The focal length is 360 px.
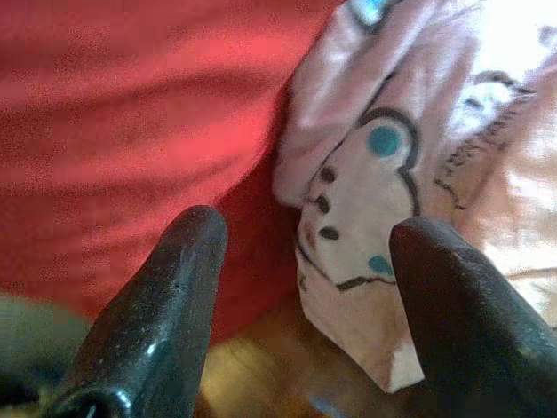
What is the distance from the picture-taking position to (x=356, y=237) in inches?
14.09

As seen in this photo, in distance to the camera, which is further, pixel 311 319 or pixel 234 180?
pixel 311 319

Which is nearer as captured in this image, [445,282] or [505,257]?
[445,282]

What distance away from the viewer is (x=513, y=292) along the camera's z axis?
0.064 metres

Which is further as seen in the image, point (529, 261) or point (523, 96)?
point (523, 96)

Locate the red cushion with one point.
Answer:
[130,112]

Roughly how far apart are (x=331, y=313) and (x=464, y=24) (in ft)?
1.072

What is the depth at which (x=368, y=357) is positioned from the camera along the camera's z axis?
1.324ft

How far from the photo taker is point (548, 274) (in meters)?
0.239

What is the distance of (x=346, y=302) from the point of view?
406mm

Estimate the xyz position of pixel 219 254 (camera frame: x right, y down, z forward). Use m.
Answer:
(-0.016, 0.012, 0.098)

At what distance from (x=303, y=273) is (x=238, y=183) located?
0.530 feet

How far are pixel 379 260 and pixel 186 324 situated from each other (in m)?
0.314

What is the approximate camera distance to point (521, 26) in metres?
0.294

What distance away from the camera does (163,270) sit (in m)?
0.068

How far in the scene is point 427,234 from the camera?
0.282 ft

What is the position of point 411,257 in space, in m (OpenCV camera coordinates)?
(0.034, 0.013, 0.092)

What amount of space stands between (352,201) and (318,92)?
0.346 ft
